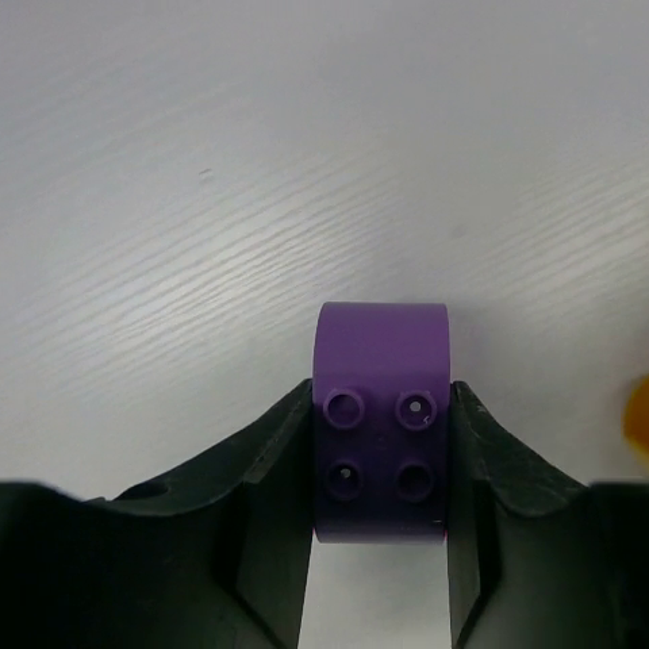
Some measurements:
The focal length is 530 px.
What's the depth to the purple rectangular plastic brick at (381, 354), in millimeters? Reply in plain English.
The distance between the lens and the purple rectangular plastic brick is 124 millimeters.
